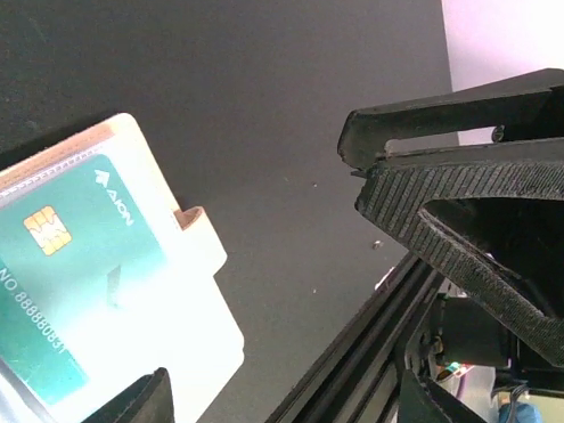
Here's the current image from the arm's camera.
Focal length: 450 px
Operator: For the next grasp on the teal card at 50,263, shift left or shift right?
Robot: The answer is left.
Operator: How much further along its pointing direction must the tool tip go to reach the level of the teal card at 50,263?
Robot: 3.2 centimeters more.
